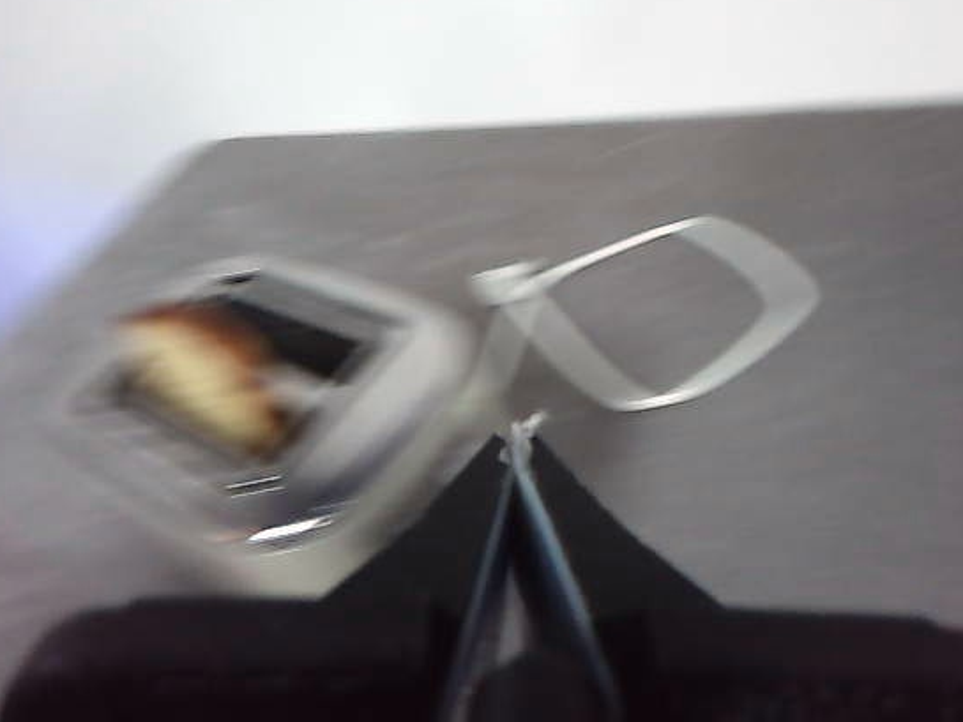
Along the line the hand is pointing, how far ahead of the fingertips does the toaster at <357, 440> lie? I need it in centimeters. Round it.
Roughly 22 centimeters.
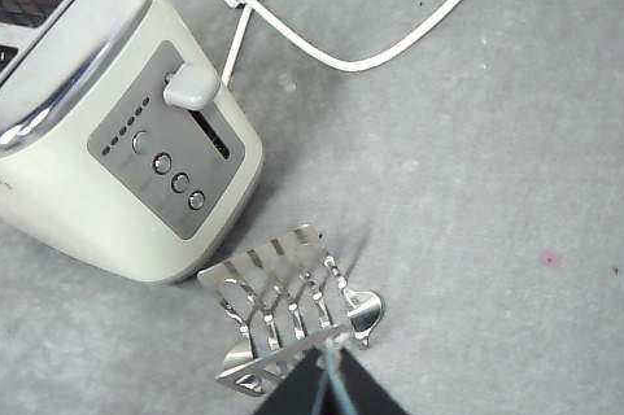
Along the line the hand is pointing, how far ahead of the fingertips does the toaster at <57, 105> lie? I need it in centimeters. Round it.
Roughly 19 centimeters.
